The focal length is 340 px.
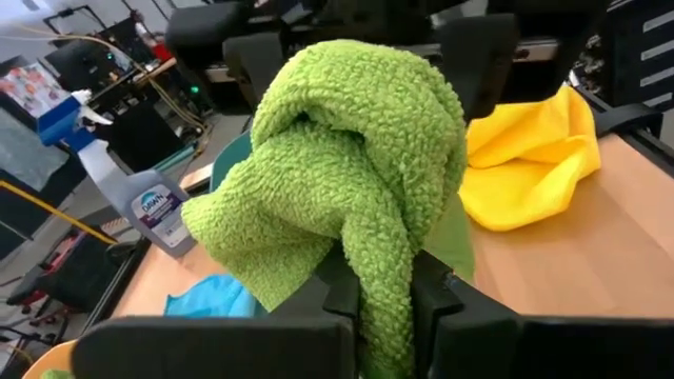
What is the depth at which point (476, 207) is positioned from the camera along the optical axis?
1.096ft

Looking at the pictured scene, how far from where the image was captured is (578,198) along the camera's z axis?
309 mm

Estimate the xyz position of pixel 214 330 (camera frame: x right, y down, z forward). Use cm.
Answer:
(-1.3, 1.4, 3.5)

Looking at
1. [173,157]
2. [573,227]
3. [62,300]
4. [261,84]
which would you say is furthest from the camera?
[173,157]

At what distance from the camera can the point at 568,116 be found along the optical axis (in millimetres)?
333

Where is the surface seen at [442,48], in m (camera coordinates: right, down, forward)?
(0.042, -0.059, 0.138)

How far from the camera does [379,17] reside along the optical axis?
0.152m

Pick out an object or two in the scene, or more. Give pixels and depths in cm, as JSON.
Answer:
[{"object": "spray bottle", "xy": [149, 200], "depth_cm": 54.0}]

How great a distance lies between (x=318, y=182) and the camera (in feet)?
0.274

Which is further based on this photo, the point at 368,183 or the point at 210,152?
the point at 210,152

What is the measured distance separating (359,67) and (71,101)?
22.04 inches

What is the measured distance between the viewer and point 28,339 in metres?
2.483

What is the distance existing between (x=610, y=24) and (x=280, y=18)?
54.7cm

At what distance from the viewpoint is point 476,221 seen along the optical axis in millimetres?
345

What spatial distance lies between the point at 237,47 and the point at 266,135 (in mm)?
82

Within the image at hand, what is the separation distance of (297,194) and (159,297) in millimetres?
545

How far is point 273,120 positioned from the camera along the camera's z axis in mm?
89

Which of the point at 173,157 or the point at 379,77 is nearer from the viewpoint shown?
the point at 379,77
